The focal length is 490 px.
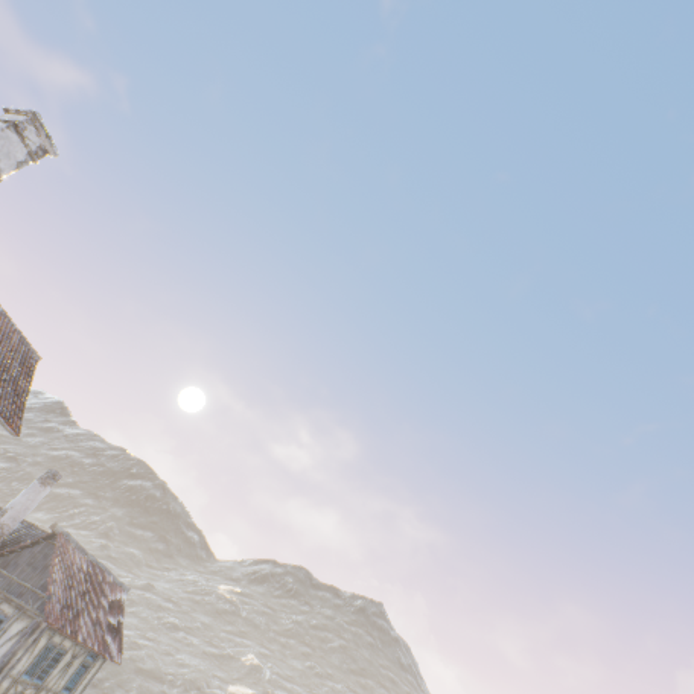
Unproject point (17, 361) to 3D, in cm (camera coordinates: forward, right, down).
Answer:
(1799, -1164, 71)

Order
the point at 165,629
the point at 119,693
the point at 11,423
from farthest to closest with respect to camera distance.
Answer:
the point at 165,629
the point at 119,693
the point at 11,423

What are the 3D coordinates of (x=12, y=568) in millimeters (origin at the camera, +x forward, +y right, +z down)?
(19847, -13722, 9313)

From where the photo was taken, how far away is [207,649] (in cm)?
6869

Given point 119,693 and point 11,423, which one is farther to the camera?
point 119,693

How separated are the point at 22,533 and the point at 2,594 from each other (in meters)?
4.72

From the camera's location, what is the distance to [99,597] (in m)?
22.8

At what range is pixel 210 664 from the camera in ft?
210

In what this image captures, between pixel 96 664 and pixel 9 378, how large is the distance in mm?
14804

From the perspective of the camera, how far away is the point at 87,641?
20.5 metres

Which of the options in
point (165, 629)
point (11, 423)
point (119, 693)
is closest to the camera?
point (11, 423)

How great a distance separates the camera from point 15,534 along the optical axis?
23.2 meters

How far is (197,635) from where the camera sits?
72.0 metres

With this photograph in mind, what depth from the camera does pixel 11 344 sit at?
58.6ft

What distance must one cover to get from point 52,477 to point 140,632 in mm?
53543

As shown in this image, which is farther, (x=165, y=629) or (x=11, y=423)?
(x=165, y=629)

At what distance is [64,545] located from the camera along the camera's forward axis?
20.7 meters

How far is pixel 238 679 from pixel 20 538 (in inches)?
2200

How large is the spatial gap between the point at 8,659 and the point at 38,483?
740 cm

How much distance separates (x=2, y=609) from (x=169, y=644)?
54.9 metres

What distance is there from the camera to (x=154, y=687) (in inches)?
1980

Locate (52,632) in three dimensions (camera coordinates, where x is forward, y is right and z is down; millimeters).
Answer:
(18946, -11788, 11622)
